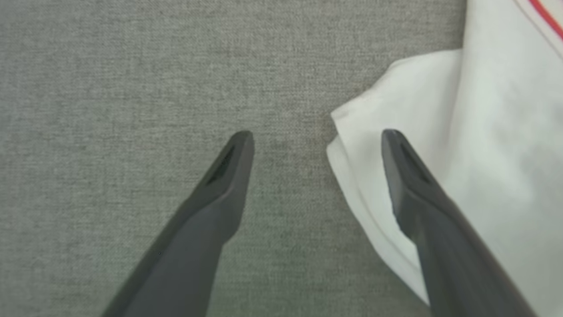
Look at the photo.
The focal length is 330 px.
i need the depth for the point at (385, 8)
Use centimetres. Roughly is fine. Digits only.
12

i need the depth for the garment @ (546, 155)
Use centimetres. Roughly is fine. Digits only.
10

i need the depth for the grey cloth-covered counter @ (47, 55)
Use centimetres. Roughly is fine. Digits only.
14

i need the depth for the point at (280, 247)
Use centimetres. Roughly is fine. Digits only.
12

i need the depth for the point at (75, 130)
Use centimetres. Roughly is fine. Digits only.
13

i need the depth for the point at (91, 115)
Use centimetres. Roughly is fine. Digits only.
13

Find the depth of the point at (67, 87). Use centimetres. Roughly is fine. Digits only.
13

